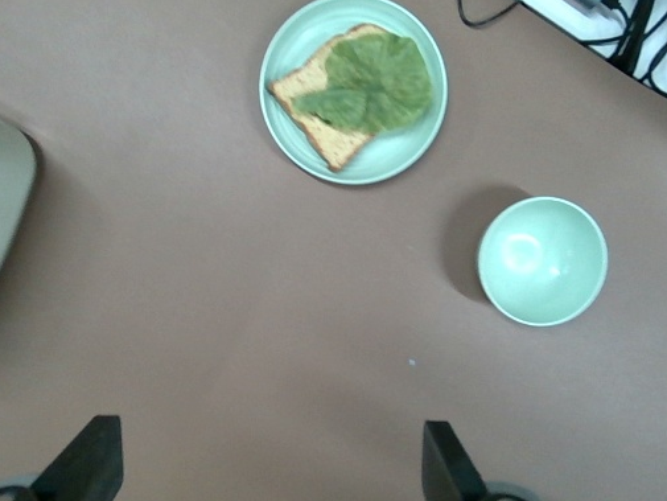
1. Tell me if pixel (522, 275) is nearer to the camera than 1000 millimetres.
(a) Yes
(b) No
a
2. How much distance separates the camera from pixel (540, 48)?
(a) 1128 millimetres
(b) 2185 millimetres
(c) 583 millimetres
c
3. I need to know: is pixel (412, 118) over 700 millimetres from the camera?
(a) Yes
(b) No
b
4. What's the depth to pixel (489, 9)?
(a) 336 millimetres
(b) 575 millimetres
b
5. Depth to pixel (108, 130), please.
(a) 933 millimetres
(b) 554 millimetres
b
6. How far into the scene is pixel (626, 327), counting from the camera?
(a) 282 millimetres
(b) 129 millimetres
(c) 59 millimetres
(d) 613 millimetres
d
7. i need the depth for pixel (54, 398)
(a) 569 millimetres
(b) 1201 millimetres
a
